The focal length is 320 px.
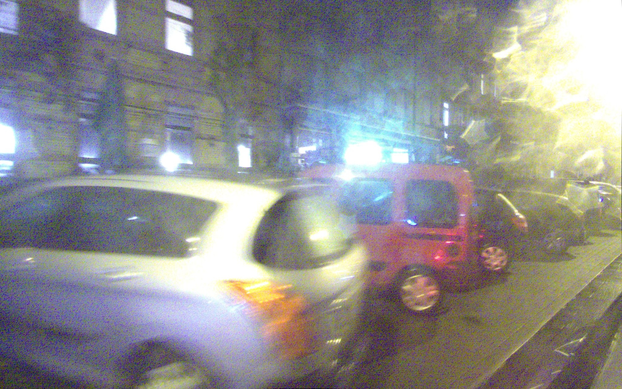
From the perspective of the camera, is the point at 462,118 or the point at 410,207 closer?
the point at 410,207

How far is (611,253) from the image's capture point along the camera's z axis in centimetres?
769

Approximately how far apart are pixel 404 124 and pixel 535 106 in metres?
25.1

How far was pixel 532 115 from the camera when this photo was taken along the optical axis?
3494cm

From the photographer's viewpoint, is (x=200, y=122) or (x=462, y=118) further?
(x=462, y=118)

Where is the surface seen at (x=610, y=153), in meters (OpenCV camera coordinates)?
(41.53, -4.94, 44.03)

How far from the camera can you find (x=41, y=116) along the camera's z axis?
8743mm

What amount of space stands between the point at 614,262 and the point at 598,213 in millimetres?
3448

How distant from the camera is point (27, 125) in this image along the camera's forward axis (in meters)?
8.57

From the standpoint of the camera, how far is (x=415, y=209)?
3828mm

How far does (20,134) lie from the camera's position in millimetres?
8482

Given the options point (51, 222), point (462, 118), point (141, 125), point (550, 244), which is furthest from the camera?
point (462, 118)

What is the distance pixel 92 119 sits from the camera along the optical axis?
7.90 meters

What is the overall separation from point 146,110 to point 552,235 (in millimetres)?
11835

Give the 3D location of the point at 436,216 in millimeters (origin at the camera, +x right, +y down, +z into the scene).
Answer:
(1515, 283, 3757)

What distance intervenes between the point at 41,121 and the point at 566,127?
55269 millimetres

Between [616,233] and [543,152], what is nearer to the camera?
[616,233]

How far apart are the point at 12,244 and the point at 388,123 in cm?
1809

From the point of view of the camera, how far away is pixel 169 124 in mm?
13196

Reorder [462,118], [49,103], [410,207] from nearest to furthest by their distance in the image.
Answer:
[410,207], [49,103], [462,118]

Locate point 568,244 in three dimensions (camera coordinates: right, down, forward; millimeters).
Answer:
(6054, 1200, 7435)

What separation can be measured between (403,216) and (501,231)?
9.45ft

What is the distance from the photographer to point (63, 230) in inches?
85.3
